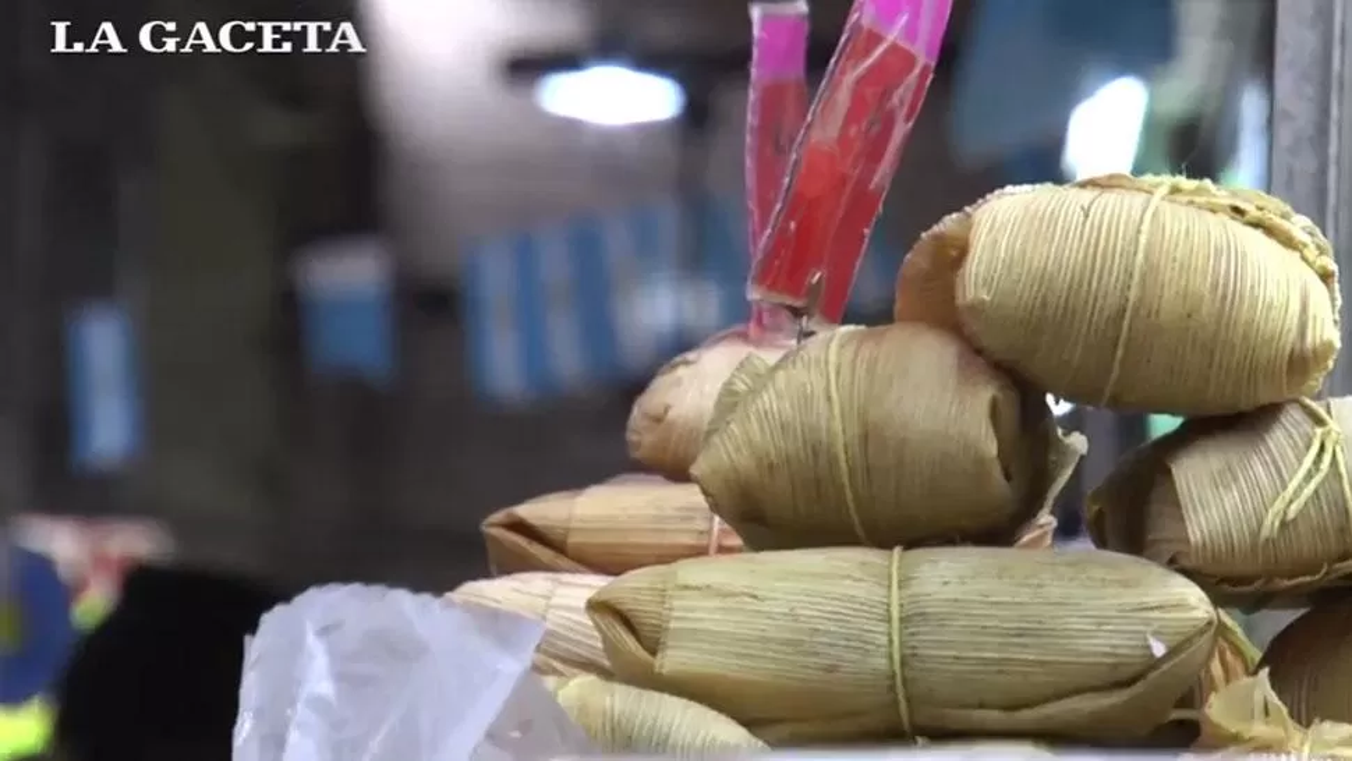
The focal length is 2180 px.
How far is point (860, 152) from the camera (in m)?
0.70
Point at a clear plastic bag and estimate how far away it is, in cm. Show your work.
Location: (396, 683)
Edge pixels: (246, 672), (552, 697)
Size in the image = √((552 - 246)² + (697 - 672)²) = 307 px
True size ≈ 8.1 cm
Depth = focal length × true size / size in the image = 2180 × 8.1 / 307 = 57.5 cm
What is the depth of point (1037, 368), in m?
0.61
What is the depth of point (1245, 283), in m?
0.59
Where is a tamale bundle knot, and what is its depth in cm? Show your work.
Location: (1136, 291)
Edge pixels: (902, 266), (1337, 312)
Size in the image = √((1337 - 902)² + (312 - 266)²) = 437 px
True size ≈ 12.0 cm
Depth = focal length × true size / size in the image = 2180 × 12.0 / 437 = 59.9 cm
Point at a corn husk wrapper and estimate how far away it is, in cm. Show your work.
Location: (912, 643)
Edge pixels: (600, 632), (1213, 643)
Size in the image = √((1213 - 600)² + (643 - 632)²) = 613 px
True size ≈ 16.9 cm
Depth = focal length × true size / size in the image = 2180 × 16.9 / 613 = 60.1 cm
